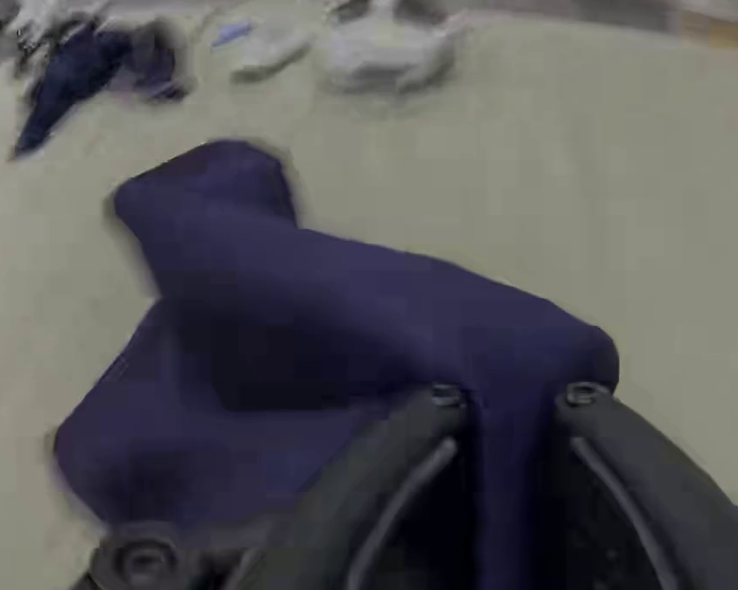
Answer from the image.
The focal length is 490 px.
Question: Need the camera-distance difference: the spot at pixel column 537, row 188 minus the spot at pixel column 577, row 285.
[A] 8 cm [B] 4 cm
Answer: A

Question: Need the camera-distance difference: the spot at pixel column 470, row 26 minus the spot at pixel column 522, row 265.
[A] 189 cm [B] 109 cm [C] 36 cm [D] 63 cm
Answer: C

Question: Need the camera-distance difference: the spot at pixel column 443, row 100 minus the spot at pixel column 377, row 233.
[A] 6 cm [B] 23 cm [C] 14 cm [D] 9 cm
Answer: C

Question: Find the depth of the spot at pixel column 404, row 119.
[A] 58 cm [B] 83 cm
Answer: A

